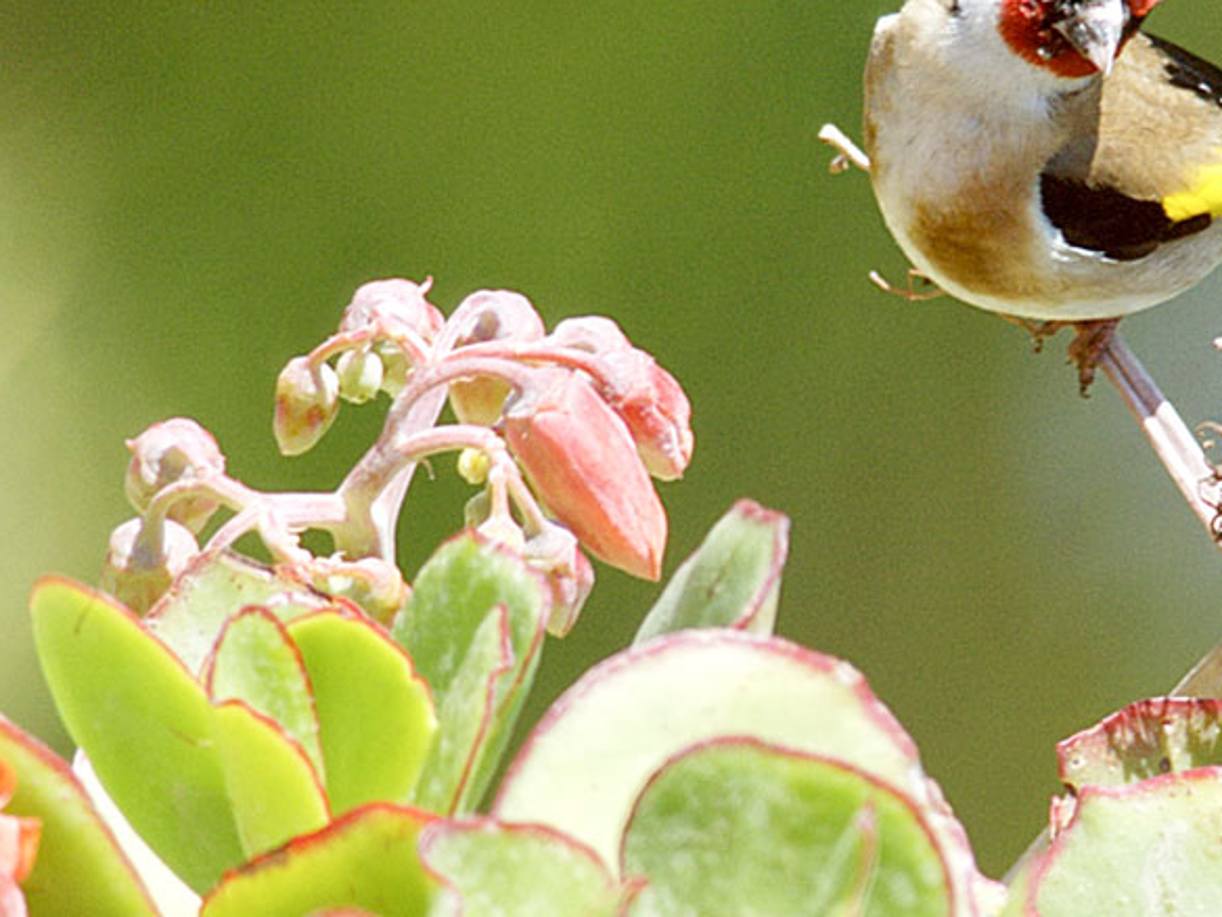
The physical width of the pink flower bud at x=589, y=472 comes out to 0.6 inches.
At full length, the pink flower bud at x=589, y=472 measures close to 1.1 inches.
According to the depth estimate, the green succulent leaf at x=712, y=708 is 13.5 inches from the camera.
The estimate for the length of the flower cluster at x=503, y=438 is 2.9 inches.
